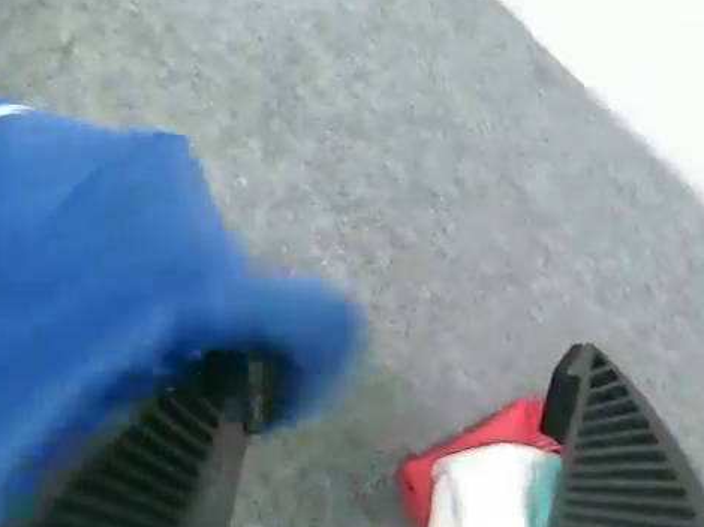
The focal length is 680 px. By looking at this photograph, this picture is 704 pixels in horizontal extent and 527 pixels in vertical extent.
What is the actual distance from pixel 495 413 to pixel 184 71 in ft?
0.839

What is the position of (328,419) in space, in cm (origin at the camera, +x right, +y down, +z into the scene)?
(-1.2, 7.7, 34.0)

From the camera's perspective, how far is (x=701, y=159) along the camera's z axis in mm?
570

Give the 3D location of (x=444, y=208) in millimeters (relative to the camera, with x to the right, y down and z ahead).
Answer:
(57, -34, 422)

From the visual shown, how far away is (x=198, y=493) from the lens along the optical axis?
0.092m

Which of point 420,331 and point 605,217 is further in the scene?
point 605,217

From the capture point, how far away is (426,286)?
0.396m

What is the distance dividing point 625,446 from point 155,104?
307mm

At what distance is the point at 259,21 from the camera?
400 millimetres

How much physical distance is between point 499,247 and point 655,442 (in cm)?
34.2

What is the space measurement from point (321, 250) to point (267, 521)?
0.137m

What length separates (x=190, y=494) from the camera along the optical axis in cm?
9.1

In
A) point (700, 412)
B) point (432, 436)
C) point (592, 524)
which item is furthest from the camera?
point (700, 412)

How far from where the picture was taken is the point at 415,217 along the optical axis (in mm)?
409

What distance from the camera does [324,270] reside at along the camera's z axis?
0.365 m

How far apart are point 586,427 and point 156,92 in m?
0.306

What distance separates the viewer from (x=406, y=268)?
0.393 meters

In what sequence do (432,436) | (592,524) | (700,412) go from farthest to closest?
(700,412), (432,436), (592,524)

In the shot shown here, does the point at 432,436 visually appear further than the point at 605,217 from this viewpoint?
No

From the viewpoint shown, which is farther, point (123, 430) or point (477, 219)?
point (477, 219)

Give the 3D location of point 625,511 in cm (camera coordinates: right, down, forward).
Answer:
(3.3, 3.0, 8.8)

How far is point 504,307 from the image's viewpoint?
420 mm

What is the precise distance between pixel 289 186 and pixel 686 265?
0.323 meters
